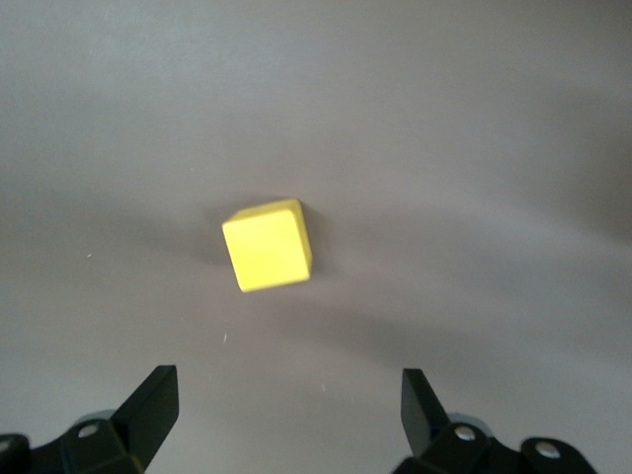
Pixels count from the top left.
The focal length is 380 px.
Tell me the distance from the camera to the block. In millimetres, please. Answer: 255
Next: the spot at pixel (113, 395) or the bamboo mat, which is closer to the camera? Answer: not in view
